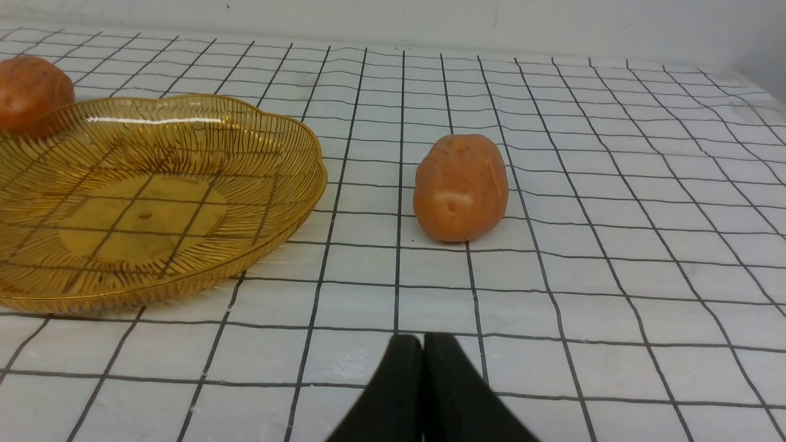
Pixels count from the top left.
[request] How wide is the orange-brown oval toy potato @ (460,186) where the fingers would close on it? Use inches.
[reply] 2.5
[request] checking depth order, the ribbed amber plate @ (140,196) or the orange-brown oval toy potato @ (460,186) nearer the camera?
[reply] orange-brown oval toy potato
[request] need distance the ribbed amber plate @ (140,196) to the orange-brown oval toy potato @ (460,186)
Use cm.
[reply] 23.3
